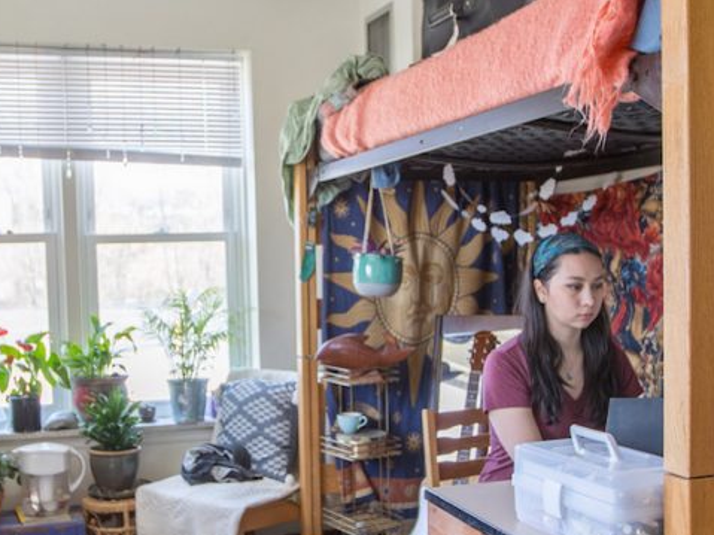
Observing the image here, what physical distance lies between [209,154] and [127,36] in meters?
0.63

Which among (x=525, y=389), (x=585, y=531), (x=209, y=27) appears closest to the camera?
(x=585, y=531)

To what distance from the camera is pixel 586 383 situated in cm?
227

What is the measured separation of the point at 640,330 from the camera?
3.27 metres

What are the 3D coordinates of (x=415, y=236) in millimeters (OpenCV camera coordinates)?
(247, -133, 3868)

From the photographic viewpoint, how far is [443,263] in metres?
3.90

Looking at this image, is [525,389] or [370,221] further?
[370,221]

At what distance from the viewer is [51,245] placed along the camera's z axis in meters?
3.98

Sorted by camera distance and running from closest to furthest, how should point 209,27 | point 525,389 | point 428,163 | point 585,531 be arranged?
point 585,531 < point 525,389 < point 428,163 < point 209,27

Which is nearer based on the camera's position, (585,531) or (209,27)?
(585,531)

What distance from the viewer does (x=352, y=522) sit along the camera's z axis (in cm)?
351

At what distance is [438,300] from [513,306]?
13.5 inches

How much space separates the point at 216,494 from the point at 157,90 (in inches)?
71.4

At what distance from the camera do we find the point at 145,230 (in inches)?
162

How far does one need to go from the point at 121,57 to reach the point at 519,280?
2016 mm

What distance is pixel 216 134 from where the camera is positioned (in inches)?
163

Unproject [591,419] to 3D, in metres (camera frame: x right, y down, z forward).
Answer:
(0.58, 0.38, 2.25)

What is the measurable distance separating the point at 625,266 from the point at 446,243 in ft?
2.66

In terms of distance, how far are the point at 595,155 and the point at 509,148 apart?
462mm

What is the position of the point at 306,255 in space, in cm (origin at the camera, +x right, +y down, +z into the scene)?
(-21, -5, 365)

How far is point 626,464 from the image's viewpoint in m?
1.52

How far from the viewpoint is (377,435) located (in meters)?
3.58

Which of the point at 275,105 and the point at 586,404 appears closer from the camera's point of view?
the point at 586,404
